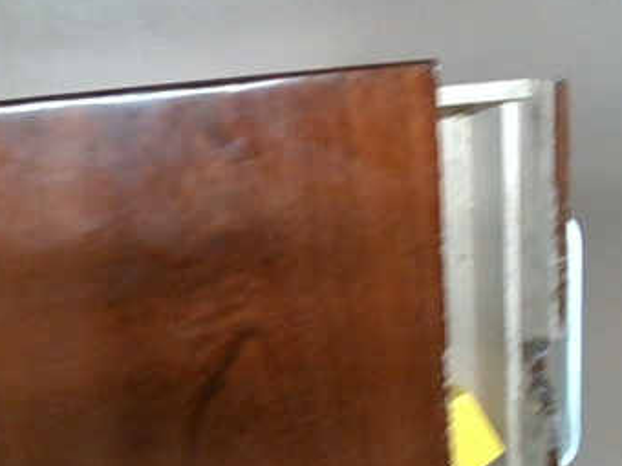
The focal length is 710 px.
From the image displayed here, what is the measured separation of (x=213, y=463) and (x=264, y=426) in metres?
0.031

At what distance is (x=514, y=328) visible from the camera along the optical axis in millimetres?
411

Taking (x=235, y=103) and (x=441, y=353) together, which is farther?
(x=441, y=353)

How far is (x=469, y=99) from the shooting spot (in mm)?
376

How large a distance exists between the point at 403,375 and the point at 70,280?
0.169 m

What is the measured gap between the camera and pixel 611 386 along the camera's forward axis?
2.116 feet

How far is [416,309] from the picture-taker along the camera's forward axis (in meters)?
0.353

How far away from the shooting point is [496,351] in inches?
16.54

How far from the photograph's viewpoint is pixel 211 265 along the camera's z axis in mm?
325

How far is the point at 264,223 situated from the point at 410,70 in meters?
0.098

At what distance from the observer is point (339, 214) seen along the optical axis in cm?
33.6

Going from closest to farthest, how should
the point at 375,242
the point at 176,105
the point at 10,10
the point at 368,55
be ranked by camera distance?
the point at 176,105 < the point at 375,242 < the point at 10,10 < the point at 368,55

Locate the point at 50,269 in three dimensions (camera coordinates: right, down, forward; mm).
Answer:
(-116, 16, 307)

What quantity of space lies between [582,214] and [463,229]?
0.231 m

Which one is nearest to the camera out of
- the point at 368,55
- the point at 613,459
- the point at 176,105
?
the point at 176,105

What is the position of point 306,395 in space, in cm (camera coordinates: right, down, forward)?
(-0.3, 8.0, 34.8)

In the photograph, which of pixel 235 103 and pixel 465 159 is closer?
pixel 235 103

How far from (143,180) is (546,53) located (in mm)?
387

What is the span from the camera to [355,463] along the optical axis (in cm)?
36.1

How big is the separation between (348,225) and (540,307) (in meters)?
0.132

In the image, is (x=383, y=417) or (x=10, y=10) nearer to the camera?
(x=383, y=417)

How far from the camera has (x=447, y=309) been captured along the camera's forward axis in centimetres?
36.1

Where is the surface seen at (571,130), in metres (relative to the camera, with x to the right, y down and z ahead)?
(0.208, -0.082, 0.591)
